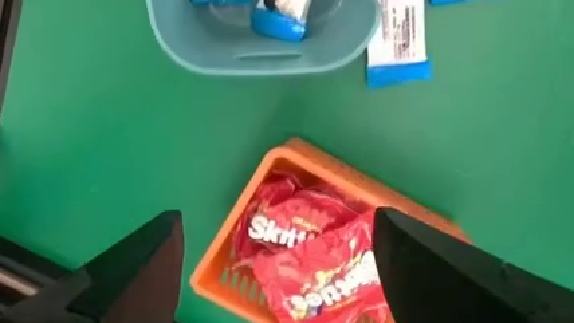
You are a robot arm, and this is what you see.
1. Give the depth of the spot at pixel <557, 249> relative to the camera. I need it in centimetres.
~30.2 centimetres
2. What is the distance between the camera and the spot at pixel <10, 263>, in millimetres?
~326 millimetres
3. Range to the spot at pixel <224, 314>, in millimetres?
~348 millimetres
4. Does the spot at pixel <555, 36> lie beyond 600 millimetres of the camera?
No
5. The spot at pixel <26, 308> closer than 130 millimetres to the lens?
Yes
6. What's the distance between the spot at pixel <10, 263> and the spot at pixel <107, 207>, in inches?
~4.0 inches
